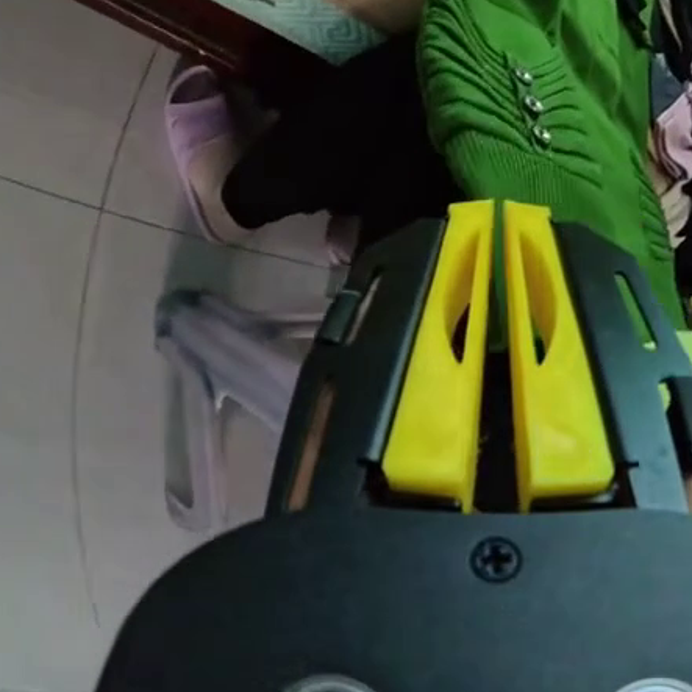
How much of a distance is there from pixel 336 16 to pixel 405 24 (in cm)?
7.5

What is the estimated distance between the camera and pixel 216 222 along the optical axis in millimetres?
731

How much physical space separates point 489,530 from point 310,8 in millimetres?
480

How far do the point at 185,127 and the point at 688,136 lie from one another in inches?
39.89

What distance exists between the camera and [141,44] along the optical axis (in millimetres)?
608

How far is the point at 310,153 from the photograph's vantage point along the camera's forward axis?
1.625 ft

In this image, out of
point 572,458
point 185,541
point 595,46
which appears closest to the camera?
point 572,458

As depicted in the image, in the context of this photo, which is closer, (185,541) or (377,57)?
(377,57)

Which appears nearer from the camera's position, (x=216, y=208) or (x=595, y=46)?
(x=595, y=46)

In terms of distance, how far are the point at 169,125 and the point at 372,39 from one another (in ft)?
1.374

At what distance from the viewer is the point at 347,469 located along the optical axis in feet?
0.238

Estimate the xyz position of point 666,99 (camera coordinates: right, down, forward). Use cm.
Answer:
(62.6, -47.7, 61.3)

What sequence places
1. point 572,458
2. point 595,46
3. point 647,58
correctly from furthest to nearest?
point 647,58
point 595,46
point 572,458

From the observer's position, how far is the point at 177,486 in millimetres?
828

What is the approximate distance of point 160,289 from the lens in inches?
29.69

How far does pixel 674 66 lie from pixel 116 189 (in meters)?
1.197

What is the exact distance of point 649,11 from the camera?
0.520 metres

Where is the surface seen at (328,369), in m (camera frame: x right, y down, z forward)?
(-0.003, 0.004, 0.086)

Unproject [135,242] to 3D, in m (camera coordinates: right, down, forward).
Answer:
(-0.361, -0.147, 0.711)

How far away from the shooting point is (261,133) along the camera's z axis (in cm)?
70.0

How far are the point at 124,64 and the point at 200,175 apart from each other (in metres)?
0.232

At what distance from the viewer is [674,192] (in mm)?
713
